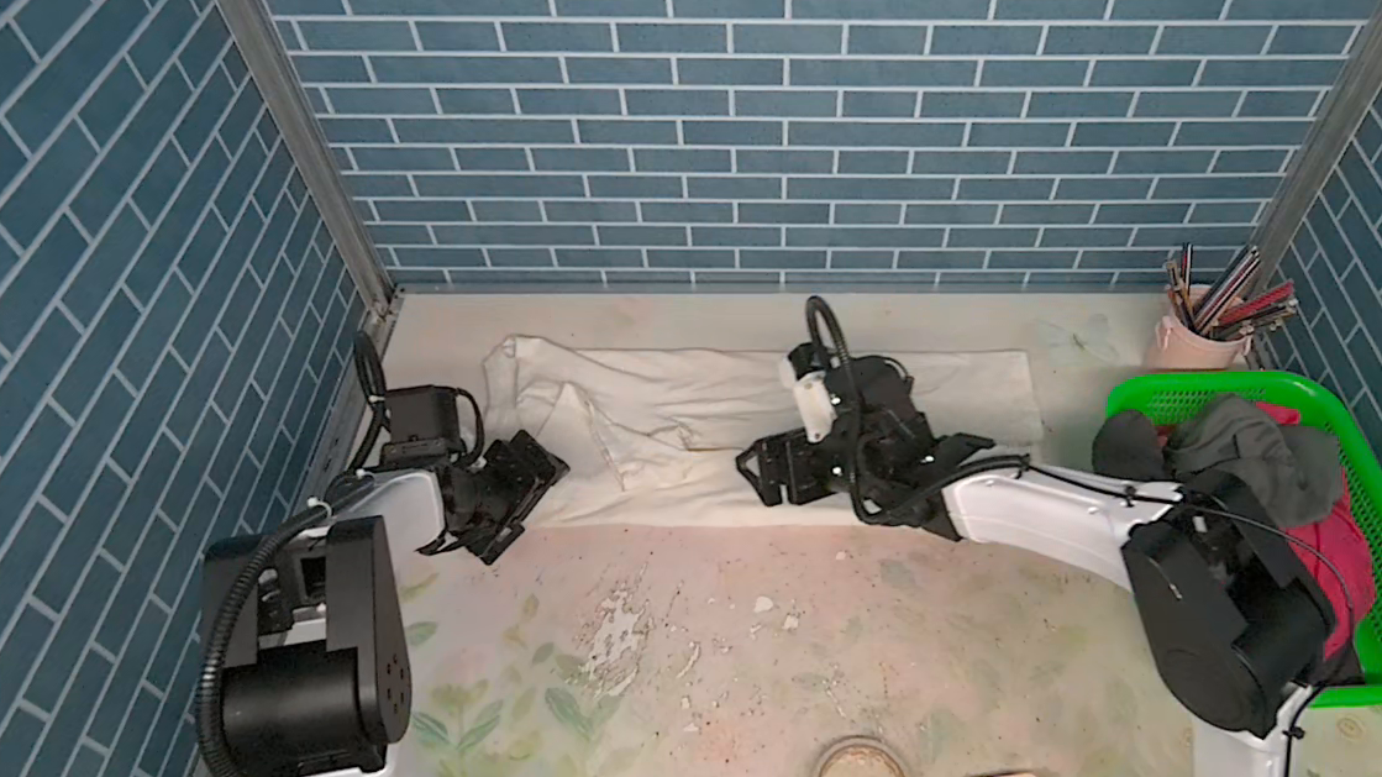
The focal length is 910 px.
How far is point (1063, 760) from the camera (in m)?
0.856
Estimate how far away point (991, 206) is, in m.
1.166
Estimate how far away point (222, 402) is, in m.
0.923
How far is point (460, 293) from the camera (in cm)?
127.8
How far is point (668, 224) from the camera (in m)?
1.191
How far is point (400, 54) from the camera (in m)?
1.001
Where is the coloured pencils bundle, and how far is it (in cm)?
(1229, 300), 107.1 cm
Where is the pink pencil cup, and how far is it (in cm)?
(1172, 346), 106.5 cm
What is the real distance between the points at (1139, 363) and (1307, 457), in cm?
25.9
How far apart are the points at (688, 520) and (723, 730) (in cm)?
23.1
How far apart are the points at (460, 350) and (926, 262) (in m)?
0.626
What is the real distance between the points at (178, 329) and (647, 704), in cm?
56.9
